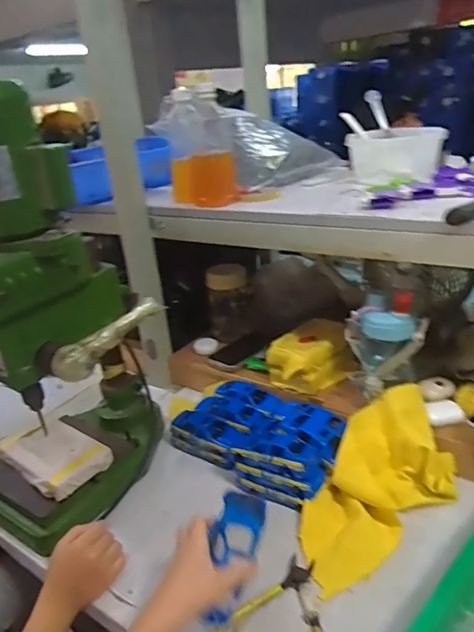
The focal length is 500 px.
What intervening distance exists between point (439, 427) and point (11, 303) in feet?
2.04

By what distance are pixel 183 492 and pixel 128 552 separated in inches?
4.96

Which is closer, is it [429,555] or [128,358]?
[429,555]

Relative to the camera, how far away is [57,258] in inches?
26.21

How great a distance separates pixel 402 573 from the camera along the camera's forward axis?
595mm

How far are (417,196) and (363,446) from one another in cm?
37.5

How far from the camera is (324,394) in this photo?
2.840 feet

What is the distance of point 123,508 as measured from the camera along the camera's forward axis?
0.73 m

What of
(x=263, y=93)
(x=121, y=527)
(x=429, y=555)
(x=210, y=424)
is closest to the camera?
(x=429, y=555)

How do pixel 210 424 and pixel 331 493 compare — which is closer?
pixel 331 493

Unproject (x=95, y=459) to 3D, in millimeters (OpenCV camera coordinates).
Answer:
(-209, 212, 730)

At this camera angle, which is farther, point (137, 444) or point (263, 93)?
point (263, 93)

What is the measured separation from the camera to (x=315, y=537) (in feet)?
2.12

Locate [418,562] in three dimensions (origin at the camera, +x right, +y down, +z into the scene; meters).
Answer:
(0.222, 0.302, 0.607)

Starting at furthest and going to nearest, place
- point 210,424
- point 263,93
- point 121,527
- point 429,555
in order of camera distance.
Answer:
point 263,93, point 210,424, point 121,527, point 429,555

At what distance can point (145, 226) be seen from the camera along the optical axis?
93.9 centimetres

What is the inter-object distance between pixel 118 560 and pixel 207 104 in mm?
687

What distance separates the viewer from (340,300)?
1036 millimetres

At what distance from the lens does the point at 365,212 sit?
2.363 ft

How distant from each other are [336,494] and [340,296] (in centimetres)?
44.0

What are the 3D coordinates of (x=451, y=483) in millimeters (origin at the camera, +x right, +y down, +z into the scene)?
(294, 230, 684)

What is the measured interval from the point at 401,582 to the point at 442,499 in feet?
0.46

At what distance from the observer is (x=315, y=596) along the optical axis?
570mm
